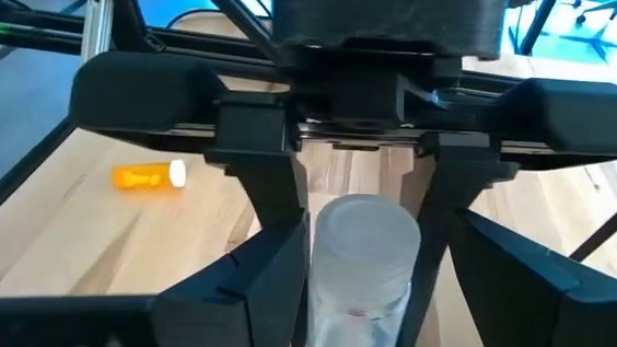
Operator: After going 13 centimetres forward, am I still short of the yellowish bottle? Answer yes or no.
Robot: Yes
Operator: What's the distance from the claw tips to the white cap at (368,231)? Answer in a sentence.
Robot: It measures 0.6 centimetres.
